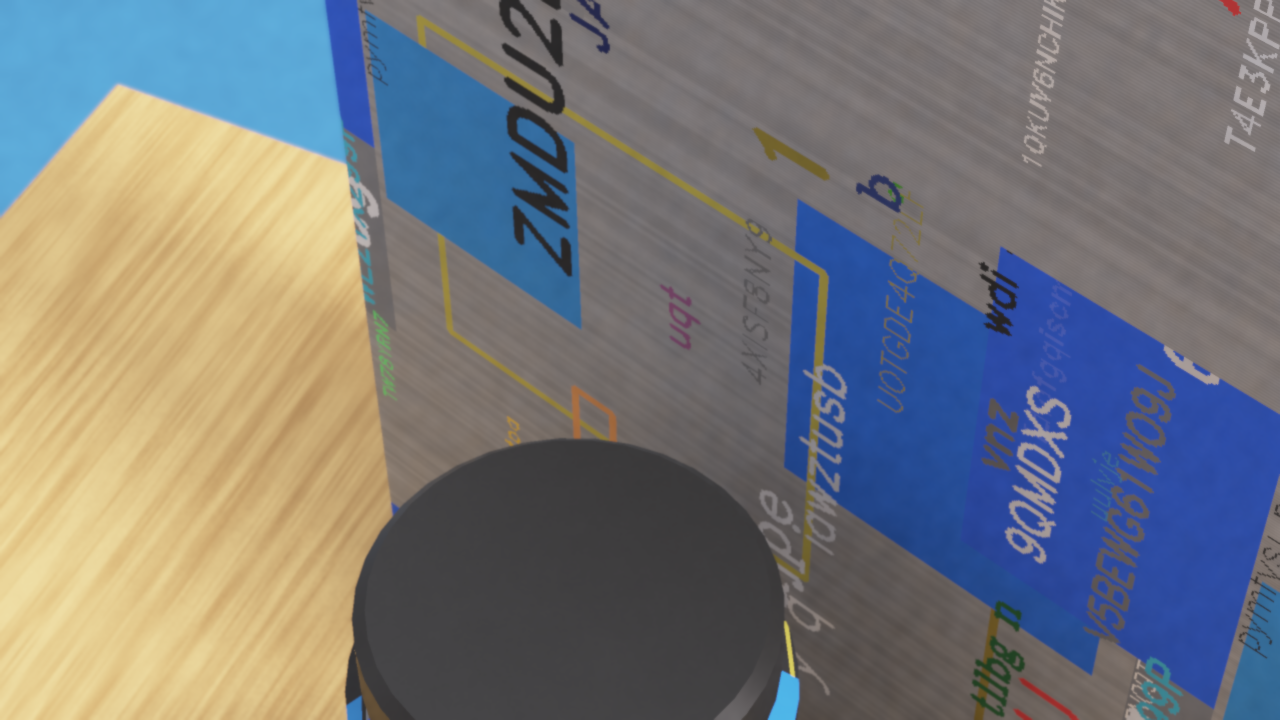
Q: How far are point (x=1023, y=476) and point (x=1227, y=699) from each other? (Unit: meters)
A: 0.042 m
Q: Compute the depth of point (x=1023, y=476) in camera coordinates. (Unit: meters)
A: 0.376 m
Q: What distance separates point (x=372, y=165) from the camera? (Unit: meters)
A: 0.456 m
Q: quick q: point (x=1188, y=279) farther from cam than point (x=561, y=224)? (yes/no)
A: no
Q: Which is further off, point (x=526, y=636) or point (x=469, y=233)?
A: point (x=469, y=233)
